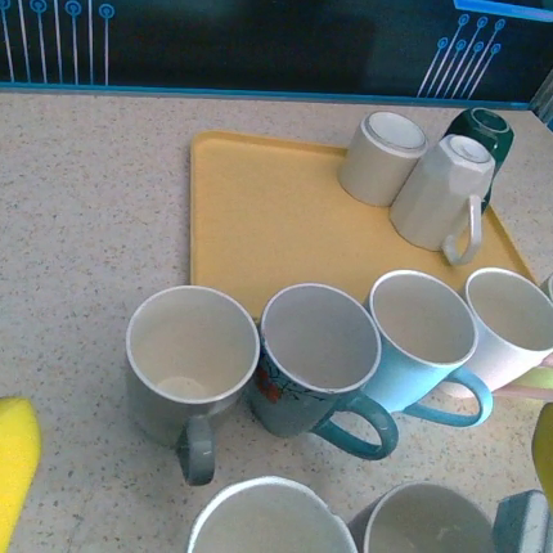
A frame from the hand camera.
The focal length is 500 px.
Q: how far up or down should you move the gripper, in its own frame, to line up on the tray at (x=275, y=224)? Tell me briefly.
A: Go 5.9 in down.
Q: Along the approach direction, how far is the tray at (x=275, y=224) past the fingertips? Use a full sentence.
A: The forward distance from the fingertips along the gripper's axis to the tray is 16.3 in.
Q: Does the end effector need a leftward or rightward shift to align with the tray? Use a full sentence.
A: From the hand's current position, the tray is to the left.
